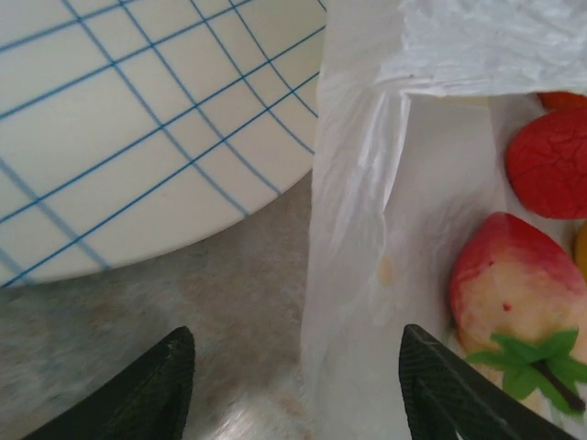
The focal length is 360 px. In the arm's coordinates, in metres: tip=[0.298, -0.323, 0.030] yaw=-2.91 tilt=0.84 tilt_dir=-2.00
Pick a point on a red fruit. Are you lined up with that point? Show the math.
Red fruit: at (547, 153)
Where the gripper would land if it went straight down: (259, 335)
Gap right in the image ≈ 0.147 m
Gap up in the image ≈ 0.077 m
Image right, in the arm's axes = (cos(yaw), sin(yaw)) = (cos(-2.91), sin(-2.91)) = (-0.973, -0.230)
Image up, in the arm's axes = (-sin(yaw), cos(yaw)) = (0.230, -0.973)
Move = gap right × image right + gap up × image up = 0.147 × (-0.973, -0.230) + 0.077 × (0.230, -0.973) = (-0.125, -0.109) m
Target = tip + move = (0.298, -0.323) + (-0.125, -0.109) = (0.173, -0.432) m
Distance to move = √((-0.125)² + (-0.109)²) = 0.166 m
Lined up (within 0.02 m)? 0.166 ≥ 0.02, so no
